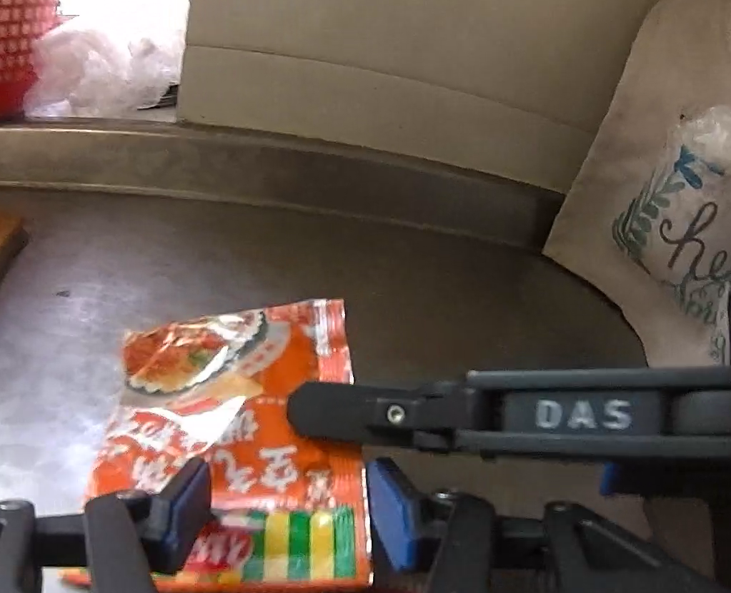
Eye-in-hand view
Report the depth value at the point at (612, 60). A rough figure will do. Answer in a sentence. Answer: The point at (612, 60) has a depth from the camera of 37 cm.
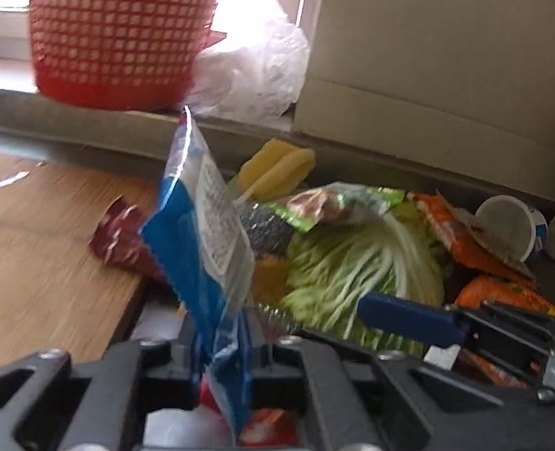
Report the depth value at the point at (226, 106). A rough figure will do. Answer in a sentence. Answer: The point at (226, 106) has a depth from the camera of 44 cm.
